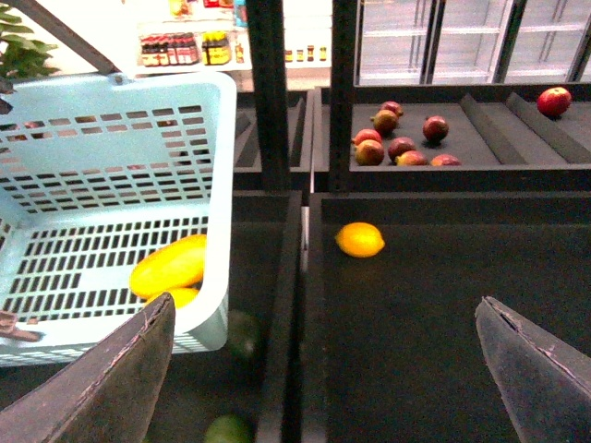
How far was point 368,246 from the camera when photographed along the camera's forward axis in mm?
712

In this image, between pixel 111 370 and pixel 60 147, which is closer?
pixel 111 370

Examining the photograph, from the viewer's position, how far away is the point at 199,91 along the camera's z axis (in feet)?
1.39

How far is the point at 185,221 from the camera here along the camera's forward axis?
1.686ft

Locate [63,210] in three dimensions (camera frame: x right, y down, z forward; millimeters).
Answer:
(-332, -22, 520)

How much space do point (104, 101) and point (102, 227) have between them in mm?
185

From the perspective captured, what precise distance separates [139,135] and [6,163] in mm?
181

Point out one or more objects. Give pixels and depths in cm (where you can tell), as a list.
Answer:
- basket (112, 185): 49.6 cm
- divider (300, 305)
- red apple (554, 101)

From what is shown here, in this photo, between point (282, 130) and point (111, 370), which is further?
point (282, 130)

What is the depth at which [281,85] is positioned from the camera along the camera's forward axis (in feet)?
1.63

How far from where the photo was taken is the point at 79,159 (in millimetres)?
461

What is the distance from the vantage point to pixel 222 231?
290 millimetres

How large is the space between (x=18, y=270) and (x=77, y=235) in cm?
8.2

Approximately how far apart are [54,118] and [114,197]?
5.07 inches

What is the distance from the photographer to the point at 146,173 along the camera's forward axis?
48.5cm

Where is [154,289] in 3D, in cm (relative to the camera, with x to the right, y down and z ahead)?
(-16.0, 7.2, 41.6)

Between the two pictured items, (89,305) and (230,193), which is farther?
(89,305)

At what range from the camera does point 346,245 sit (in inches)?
28.04
